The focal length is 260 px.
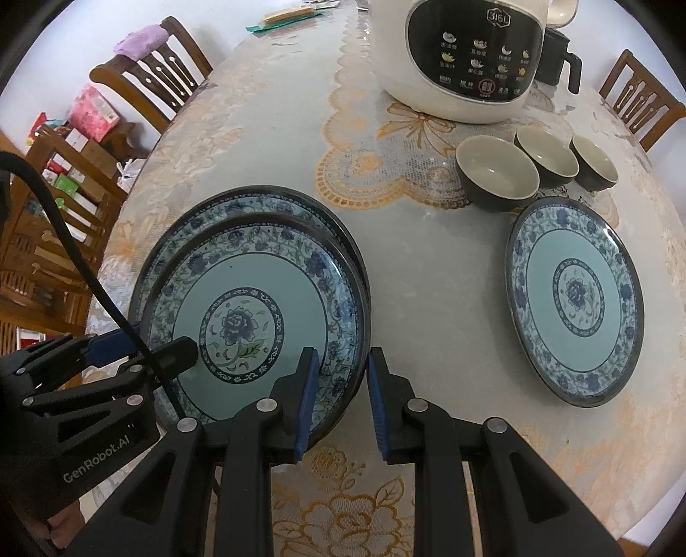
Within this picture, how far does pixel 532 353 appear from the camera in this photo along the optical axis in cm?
11.5

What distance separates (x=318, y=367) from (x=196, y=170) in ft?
0.763

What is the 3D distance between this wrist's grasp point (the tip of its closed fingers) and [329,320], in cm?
2.2

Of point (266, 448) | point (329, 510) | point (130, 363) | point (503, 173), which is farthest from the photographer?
point (503, 173)

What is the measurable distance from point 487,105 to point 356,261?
0.177 meters

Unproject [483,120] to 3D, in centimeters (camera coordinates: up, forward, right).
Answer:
(15.1, 17.7, 12.6)

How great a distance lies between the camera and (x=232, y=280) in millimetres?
152

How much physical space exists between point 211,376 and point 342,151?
19.1cm

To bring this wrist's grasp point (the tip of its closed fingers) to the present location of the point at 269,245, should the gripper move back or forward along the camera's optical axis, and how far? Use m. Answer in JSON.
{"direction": "forward", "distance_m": 0.024}

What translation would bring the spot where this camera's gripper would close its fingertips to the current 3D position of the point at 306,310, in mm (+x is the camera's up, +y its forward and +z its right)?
(24, 10, -21)

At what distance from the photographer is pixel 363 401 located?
13.4 centimetres

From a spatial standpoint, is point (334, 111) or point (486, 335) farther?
point (334, 111)

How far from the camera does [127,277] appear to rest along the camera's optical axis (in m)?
0.189

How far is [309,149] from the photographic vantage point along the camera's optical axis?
0.662 ft

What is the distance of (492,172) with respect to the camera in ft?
0.526

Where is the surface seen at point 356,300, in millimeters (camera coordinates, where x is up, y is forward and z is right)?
(-6, 128, 6)

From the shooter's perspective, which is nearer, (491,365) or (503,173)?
(491,365)

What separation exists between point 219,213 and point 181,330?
0.087 m

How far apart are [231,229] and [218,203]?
0.032m

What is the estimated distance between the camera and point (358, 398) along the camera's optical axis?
0.135 m

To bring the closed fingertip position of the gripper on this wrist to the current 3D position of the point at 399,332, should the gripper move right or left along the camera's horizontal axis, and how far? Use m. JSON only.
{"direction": "right", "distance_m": 0.030}

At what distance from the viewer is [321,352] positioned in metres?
0.130

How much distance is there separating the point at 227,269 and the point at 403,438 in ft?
0.452

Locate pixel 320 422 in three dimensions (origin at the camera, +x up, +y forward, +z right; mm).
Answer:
(-63, 111, -11)

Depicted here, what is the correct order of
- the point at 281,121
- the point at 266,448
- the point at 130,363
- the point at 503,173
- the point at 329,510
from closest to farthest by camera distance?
the point at 266,448, the point at 130,363, the point at 329,510, the point at 503,173, the point at 281,121

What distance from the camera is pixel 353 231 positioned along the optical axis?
169mm

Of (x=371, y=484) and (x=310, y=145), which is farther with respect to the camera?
(x=310, y=145)
